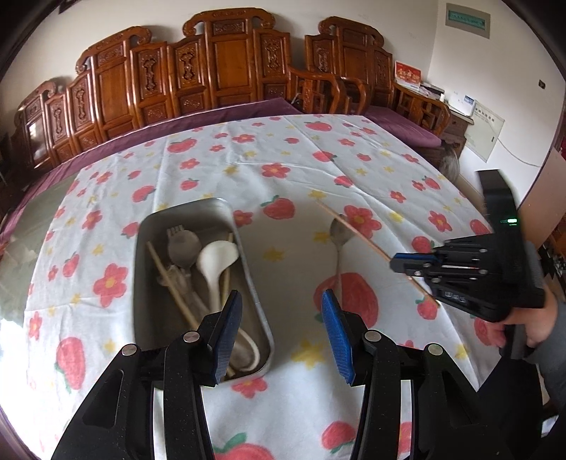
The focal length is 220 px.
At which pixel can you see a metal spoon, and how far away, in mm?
(338, 234), 296 mm

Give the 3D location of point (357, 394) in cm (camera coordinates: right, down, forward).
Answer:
(7.5, 15.3, 16.8)

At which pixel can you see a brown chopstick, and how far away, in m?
(357, 232), 0.301 m

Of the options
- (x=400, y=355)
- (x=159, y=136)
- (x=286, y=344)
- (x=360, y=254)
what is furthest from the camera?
(x=159, y=136)

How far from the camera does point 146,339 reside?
0.528 feet

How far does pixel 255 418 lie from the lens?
6.01 inches

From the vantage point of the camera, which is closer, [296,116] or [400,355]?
[400,355]

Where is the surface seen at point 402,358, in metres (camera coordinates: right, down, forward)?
(0.046, 0.045, 0.065)

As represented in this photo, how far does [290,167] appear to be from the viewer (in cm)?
40.6

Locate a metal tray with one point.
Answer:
(258, 311)

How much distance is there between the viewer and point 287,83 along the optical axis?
102.8 cm

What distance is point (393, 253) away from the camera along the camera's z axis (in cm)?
28.2

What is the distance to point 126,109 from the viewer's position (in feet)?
2.665

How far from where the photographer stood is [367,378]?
2.42 inches

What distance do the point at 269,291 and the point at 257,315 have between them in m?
0.033

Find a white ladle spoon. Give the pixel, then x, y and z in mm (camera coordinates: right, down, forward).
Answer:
(215, 262), at (-72, 24, 228)

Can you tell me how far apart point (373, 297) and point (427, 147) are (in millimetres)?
1131

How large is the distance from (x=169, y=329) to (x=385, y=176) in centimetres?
46.3

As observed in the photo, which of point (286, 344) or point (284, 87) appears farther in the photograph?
point (284, 87)

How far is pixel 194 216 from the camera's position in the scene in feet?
0.871

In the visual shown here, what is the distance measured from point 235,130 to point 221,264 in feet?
1.437
